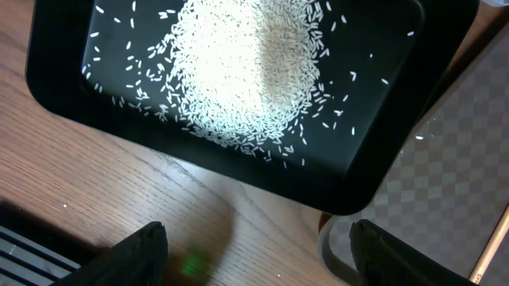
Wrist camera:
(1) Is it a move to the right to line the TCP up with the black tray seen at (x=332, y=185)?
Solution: Yes
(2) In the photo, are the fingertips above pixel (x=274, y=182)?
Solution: No
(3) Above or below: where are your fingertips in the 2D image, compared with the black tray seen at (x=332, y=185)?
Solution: Below
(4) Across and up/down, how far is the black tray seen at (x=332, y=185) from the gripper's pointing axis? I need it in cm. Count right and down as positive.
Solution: 7.1, 6.8
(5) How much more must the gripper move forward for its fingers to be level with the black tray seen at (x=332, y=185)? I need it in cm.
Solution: 12.6
